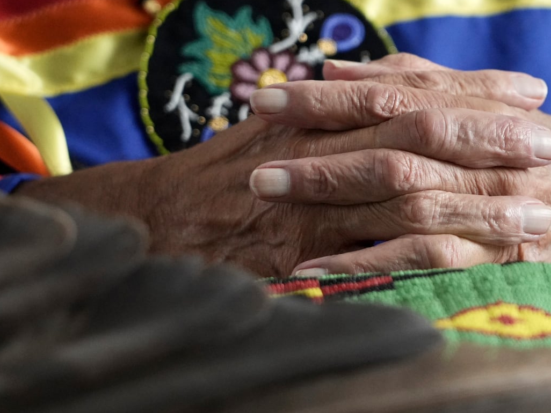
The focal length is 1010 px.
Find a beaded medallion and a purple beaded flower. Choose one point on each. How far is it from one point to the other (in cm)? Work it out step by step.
Beaded medallion: at (241, 49), depth ≈ 37.2 cm
Purple beaded flower: at (266, 72), depth ≈ 37.4 cm
Offset across the image ≈ 1.2 cm
Depth offset = 37.4 - 37.2 = 0.2 cm
Total distance = √(offset across the image² + depth offset²) = √(1.2² + 0.2²) = 1.2 cm
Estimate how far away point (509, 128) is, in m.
0.31
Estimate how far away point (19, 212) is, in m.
0.20
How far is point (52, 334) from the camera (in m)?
0.19
